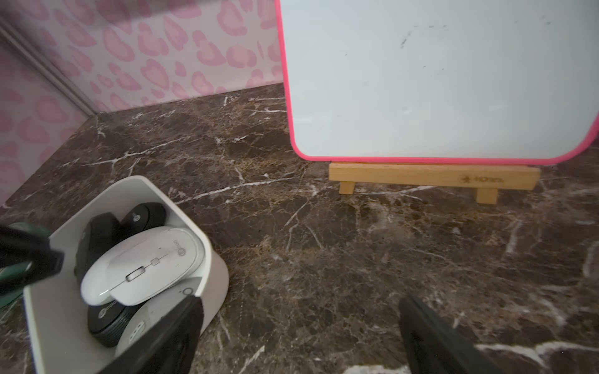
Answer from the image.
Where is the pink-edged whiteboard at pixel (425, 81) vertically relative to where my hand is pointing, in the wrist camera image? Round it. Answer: About 8 centimetres up.
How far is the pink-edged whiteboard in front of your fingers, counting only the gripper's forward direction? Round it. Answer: Approximately 16 centimetres.
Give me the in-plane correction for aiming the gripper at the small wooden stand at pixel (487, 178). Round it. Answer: 18 centimetres right and 1 centimetre up, roughly.
